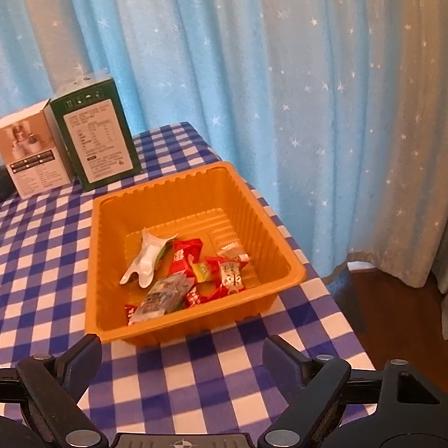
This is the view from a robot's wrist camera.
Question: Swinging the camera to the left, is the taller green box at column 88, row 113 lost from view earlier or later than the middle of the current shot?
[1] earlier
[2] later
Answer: [2]

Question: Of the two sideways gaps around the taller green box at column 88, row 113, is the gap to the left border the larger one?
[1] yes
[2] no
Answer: [2]

